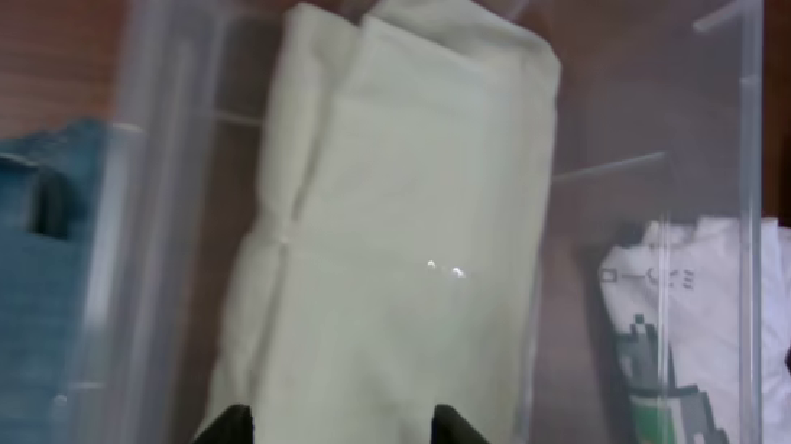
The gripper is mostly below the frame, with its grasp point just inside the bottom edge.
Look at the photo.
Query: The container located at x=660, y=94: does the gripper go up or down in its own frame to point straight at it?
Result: up
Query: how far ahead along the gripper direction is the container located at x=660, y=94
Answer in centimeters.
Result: 29.8
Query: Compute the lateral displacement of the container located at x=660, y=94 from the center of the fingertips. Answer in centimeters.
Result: right: 23.6
